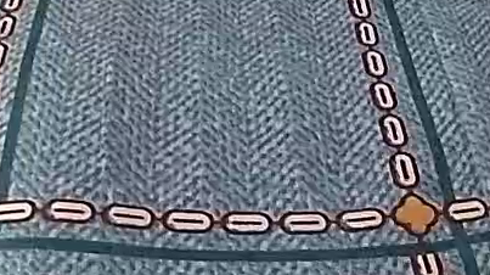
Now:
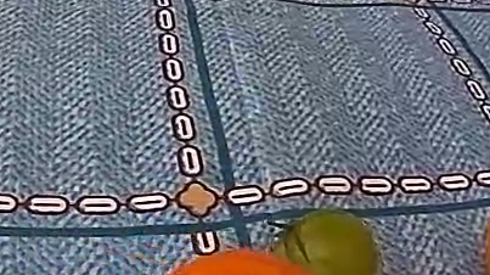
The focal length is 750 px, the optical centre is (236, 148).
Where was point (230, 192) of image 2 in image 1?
[450, 207]
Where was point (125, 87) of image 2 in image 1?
[325, 83]
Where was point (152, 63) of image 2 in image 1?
[351, 56]
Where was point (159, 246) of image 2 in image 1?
[377, 271]
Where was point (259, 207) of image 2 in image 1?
[483, 224]
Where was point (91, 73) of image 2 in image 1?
[285, 68]
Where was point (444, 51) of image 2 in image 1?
out of view
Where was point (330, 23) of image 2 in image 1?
out of view
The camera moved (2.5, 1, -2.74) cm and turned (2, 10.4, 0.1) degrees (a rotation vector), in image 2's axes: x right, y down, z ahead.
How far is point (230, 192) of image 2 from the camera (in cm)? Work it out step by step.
In image 1: (450, 207)
Lens distortion: too large to triangulate
Estimated depth ≈ 24.5 cm
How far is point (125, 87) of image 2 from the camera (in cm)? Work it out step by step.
In image 1: (325, 83)
Lens distortion: small
Without the rotation = (325, 83) rotated by (-2, -10.4, -0.1) degrees = (188, 110)
Disparity in x = 188 − 125 = 63 px
Pixels from centre = 188 − 236 = -48 px
Depth = (focal length × move right − pixels from centre × move ahead) / disparity = (750 × 2.5 − (-48) × (-2.74)) / 63 = (1875 − 131.52) / 63 = 1743.48 / 63 = 27.7 cm
